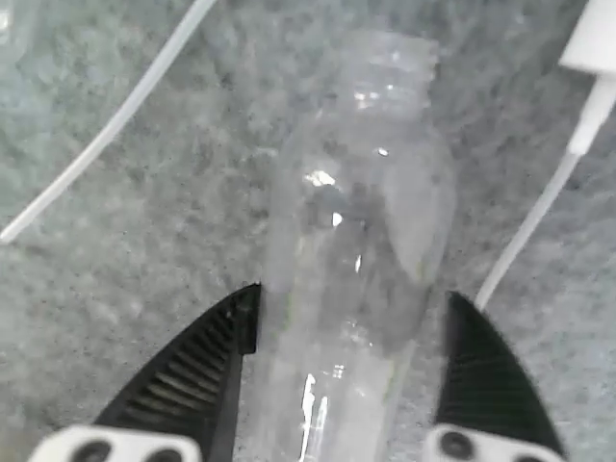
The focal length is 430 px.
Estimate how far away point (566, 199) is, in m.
0.122
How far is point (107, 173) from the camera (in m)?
0.125
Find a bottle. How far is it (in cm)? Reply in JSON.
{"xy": [364, 190], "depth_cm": 11.2}
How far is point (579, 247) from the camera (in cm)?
12.7
